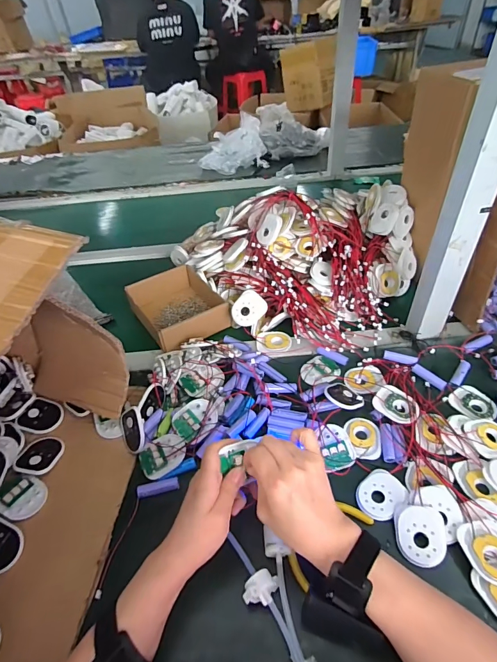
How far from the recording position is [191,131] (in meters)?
2.334

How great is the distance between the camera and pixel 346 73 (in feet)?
3.097

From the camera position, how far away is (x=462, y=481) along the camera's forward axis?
44.6 centimetres

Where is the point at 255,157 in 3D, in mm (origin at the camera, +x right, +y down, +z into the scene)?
(21, -545, 1193)

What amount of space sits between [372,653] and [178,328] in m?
0.463

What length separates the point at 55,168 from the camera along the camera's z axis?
51.38 inches

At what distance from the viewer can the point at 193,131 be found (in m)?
2.335

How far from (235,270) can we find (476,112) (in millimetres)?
397

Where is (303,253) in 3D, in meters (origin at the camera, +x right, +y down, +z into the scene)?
(0.096, -0.136, 0.664)

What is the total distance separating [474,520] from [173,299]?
576 mm

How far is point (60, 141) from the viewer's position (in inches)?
74.68

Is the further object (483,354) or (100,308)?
(100,308)

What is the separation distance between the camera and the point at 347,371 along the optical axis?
0.579m

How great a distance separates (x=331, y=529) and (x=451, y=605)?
0.106 meters

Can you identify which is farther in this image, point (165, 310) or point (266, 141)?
point (266, 141)

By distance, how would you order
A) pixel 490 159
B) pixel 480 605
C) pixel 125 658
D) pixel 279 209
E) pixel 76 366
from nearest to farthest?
pixel 125 658 < pixel 480 605 < pixel 490 159 < pixel 76 366 < pixel 279 209

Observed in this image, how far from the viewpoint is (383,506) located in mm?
429

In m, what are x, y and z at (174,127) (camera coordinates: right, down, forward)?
(-0.449, -1.239, 2.304)

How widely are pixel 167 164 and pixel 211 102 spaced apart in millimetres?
1539

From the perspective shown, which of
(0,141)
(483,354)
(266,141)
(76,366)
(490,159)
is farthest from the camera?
(0,141)

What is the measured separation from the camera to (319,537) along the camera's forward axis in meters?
0.332

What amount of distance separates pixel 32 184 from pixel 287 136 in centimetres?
84.0
